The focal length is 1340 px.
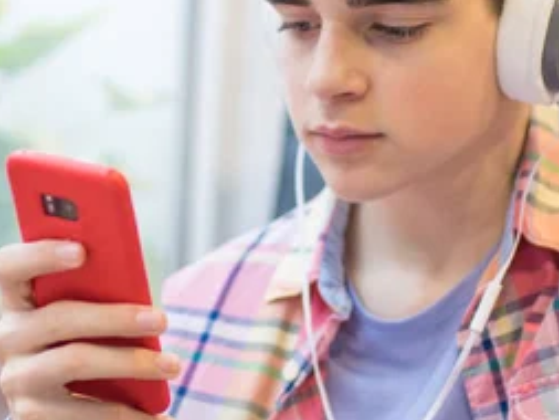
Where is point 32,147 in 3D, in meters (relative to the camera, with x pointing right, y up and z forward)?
(-0.34, 0.09, 1.87)

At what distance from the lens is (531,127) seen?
3.89ft

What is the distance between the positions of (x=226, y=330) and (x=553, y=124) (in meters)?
0.35

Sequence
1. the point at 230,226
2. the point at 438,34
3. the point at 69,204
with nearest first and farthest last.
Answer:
1. the point at 69,204
2. the point at 438,34
3. the point at 230,226

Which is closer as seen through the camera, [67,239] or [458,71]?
[67,239]

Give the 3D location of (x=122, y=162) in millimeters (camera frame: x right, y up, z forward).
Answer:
(-248, 75, 2121)

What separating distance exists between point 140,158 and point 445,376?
1.14m

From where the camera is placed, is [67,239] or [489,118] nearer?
[67,239]

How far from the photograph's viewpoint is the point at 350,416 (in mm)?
1131

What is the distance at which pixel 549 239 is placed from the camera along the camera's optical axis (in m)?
1.10

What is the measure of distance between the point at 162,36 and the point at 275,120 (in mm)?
236

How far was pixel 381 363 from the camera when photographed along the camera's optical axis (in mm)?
1150

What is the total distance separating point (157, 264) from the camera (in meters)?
2.22

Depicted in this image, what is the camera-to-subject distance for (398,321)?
1149 mm

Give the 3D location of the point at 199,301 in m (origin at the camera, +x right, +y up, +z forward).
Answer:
(-0.07, -0.08, 1.24)

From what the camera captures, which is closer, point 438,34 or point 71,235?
point 71,235

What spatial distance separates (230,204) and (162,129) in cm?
17

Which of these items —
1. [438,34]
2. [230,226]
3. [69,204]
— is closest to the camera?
[69,204]

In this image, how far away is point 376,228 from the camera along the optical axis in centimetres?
122

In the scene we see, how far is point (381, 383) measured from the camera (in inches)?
44.7

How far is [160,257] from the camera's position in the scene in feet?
7.26

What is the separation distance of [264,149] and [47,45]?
399mm

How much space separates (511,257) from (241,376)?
0.85ft
